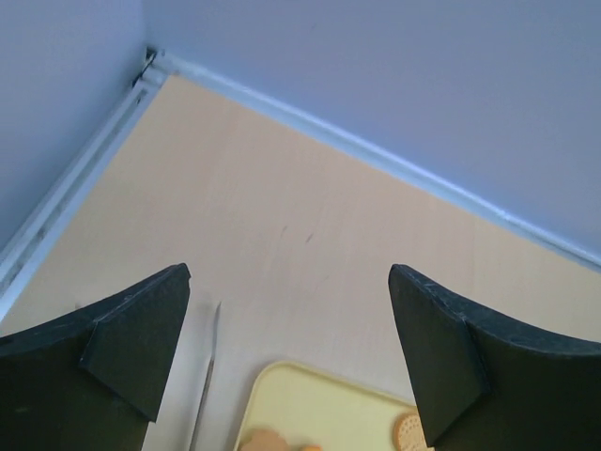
(1) How far forward until the jaws are level with the tray near 314,408 in centimeters? Leave out the unit.
Solution: 1.5
(2) How far is the thin metal utensil near 216,318 from my fingertips in centimeters? Leave out the unit.
Solution: 26.9
(3) Compared with the jaws, is the tray near 314,408 on the left or the right?
Solution: right
